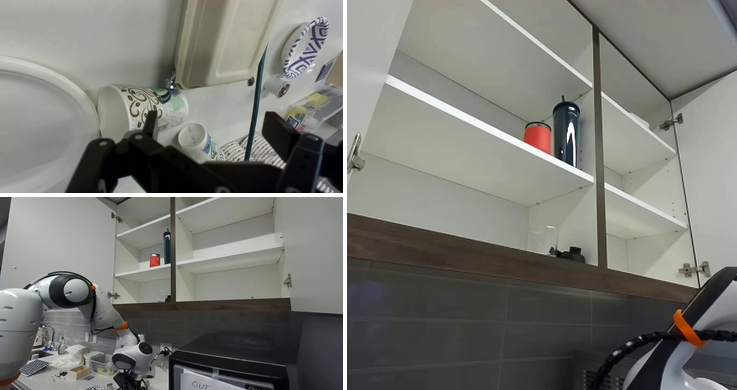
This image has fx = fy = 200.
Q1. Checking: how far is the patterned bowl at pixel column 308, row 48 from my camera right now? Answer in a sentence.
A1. The depth is 51.0 cm.

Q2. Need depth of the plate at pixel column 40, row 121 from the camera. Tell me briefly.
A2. 24.2 cm or so.

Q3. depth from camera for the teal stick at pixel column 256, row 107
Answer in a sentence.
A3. The depth is 32.7 cm.

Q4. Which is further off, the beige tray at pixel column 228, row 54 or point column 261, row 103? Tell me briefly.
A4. Point column 261, row 103.

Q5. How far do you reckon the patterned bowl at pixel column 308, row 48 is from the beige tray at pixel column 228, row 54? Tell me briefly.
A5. Estimated: 38.4 cm.

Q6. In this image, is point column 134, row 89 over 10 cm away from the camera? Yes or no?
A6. Yes.

